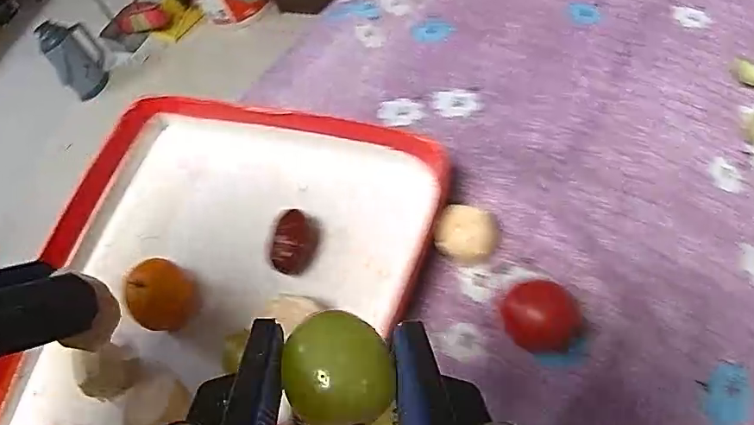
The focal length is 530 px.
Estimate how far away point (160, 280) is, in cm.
25.0
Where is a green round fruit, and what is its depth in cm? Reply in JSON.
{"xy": [338, 369], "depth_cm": 11.1}
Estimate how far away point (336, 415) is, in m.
0.11
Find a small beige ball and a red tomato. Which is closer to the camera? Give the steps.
Small beige ball: at (464, 233), depth ≈ 23.1 cm
Red tomato: at (539, 313), depth ≈ 19.5 cm
Comparison: 19.5 < 23.1
Answer: red tomato
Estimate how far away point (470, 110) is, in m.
0.29
